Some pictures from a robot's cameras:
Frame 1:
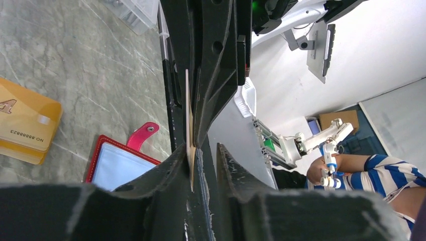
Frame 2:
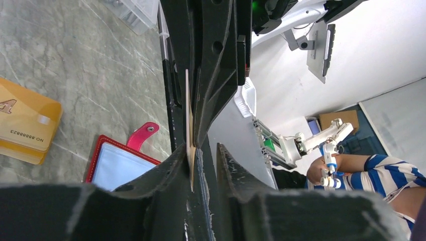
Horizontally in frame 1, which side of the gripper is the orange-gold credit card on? left
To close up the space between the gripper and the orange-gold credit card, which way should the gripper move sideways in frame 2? left
